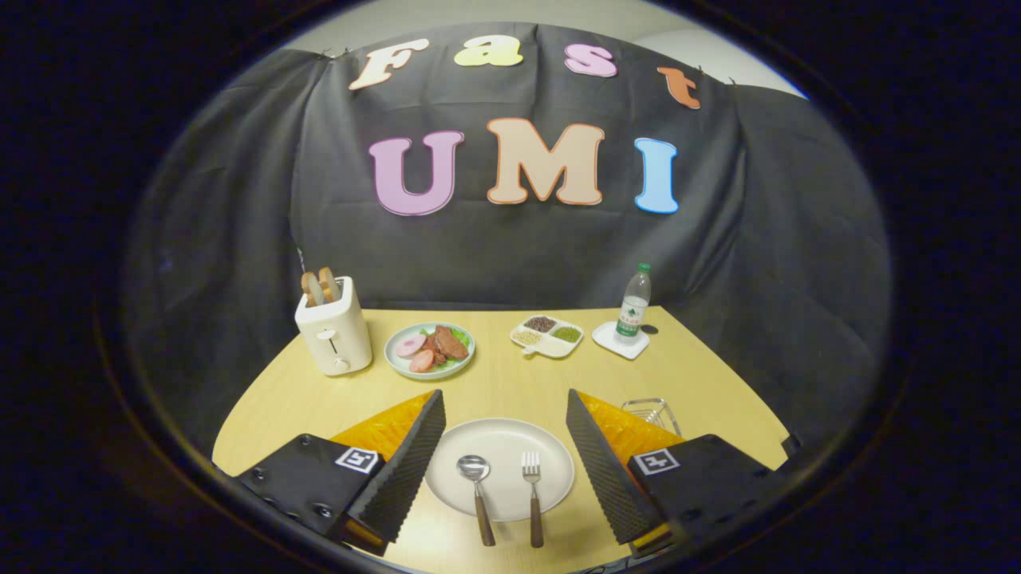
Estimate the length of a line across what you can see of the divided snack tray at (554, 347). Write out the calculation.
Physical size ≈ 16.4 cm
Edge pixels: (517, 325), (577, 345)
Apparent size = √((577 - 517)² + (345 - 325)²) = 63 px
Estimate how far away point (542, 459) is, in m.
0.30
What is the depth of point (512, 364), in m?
0.54
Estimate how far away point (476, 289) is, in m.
0.84
